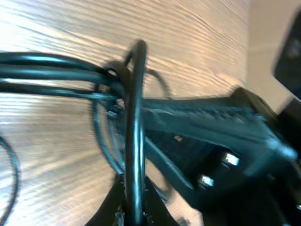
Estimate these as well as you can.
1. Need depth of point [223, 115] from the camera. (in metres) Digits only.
0.118
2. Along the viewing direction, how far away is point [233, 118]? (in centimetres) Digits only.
11.5
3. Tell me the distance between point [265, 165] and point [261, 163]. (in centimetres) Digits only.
0.3
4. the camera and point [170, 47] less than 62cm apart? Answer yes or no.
Yes
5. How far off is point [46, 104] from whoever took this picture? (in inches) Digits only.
9.5
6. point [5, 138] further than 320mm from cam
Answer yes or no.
No
